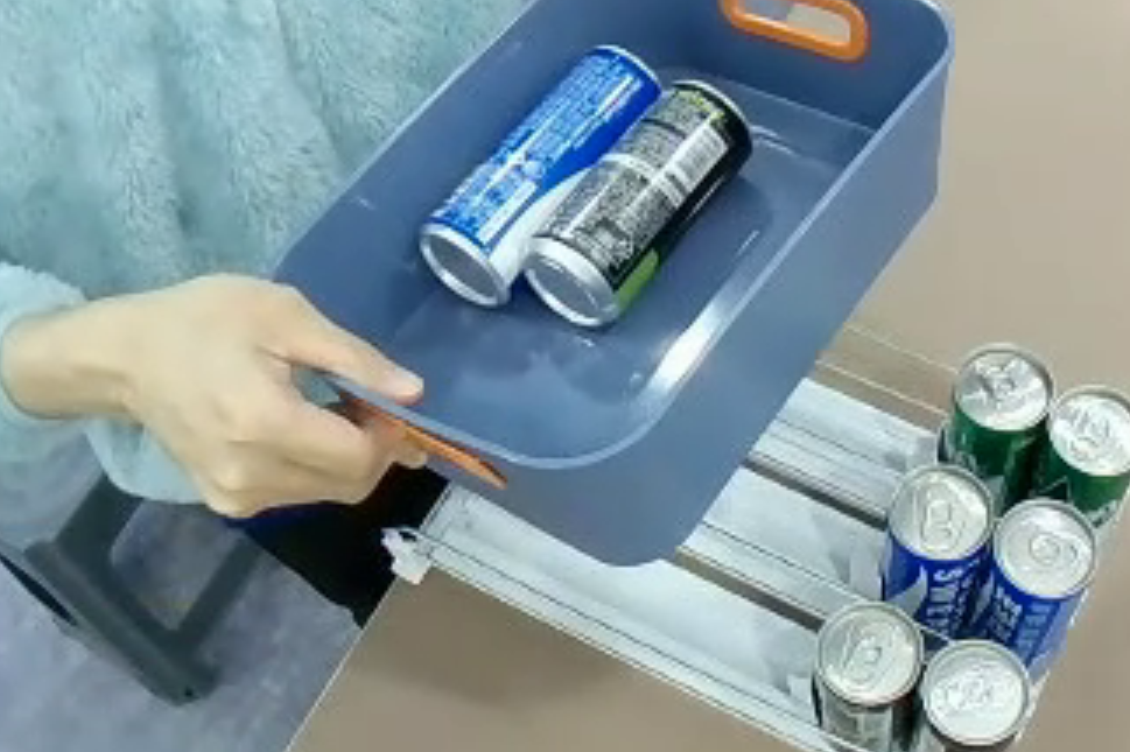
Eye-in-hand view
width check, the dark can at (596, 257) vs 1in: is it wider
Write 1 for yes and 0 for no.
1
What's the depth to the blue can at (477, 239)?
20.5in
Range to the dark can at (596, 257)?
20.2in
